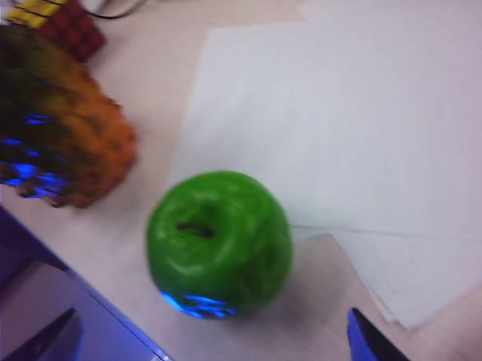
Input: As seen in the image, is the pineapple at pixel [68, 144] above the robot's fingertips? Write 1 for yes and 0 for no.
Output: 1.
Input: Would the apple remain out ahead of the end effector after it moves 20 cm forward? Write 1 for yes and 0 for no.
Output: 0
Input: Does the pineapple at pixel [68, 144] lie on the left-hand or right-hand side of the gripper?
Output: With the gripper as reference, the pineapple sits to the left.
